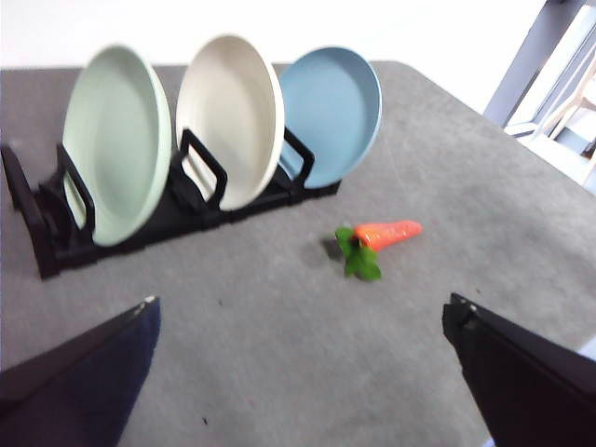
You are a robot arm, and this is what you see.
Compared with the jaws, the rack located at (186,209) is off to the left.
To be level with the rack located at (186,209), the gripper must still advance 0.389 m.
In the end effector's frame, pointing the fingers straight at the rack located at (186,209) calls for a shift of 0.148 m left and 0.098 m down.
